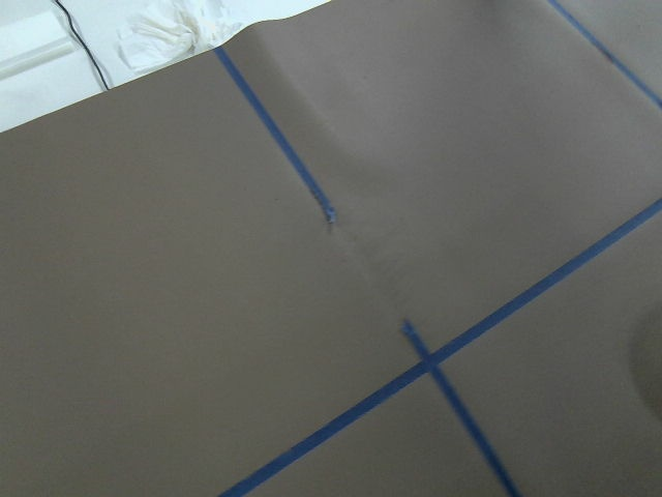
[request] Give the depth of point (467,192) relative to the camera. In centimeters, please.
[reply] Somewhere near 45.6 centimeters.
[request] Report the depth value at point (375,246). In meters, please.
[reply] Roughly 0.420 meters.
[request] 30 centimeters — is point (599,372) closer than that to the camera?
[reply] No.
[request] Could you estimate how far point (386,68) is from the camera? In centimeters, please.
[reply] 49.2 centimeters from the camera.
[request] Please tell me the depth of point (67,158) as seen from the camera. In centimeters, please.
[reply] Roughly 40.6 centimeters from the viewpoint.
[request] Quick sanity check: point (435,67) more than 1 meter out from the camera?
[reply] No.
